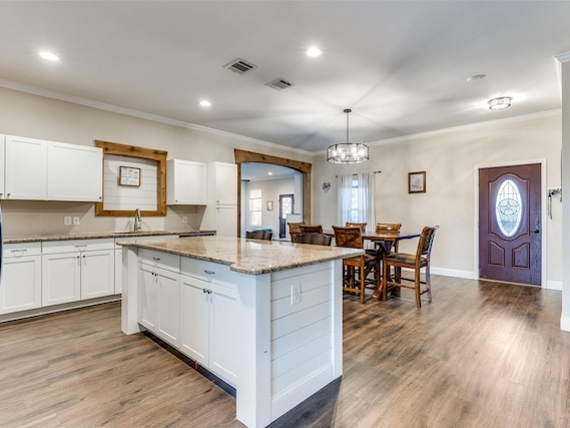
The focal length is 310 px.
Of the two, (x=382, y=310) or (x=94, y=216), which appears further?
(x=94, y=216)

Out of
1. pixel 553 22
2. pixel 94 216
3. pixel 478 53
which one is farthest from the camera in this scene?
pixel 94 216

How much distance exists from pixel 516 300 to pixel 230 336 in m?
4.06

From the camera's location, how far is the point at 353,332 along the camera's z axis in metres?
3.04

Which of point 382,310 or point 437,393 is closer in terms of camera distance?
point 437,393

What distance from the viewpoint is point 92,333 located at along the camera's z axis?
10.3 feet

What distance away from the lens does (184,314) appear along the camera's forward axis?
2376mm

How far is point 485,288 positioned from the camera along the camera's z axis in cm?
466

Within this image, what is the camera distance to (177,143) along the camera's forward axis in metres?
5.32

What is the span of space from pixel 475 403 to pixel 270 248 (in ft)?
5.71

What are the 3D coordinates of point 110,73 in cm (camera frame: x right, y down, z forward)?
(-193, -156, 350)

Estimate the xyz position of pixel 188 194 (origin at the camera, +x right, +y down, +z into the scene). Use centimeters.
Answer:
(-161, -32, 521)

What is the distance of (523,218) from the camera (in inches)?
189

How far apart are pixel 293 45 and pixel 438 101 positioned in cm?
245

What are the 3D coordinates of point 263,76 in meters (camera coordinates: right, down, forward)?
(-0.23, -1.56, 3.50)

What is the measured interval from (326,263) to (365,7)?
1931 millimetres

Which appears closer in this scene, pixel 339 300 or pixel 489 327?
pixel 339 300

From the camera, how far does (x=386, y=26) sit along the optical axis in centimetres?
251

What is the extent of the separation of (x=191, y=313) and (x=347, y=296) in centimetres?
269

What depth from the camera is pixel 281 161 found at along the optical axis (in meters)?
7.00

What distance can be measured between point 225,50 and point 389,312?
3.35 meters

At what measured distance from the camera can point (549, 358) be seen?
241 centimetres

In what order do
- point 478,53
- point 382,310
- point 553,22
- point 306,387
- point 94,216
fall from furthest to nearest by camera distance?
point 94,216
point 382,310
point 478,53
point 553,22
point 306,387
